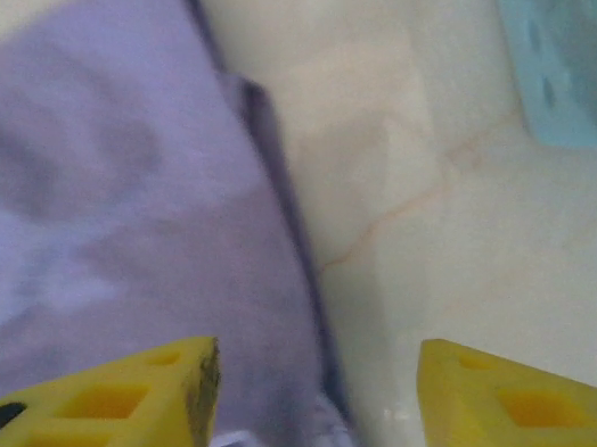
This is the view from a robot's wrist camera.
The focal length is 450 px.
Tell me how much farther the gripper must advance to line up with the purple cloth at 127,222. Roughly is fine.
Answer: 6 centimetres or so.
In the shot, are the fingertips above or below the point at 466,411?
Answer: In the shot, the fingertips are above the point at 466,411.
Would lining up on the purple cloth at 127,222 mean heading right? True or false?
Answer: false
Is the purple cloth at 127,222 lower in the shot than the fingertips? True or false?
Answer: False.
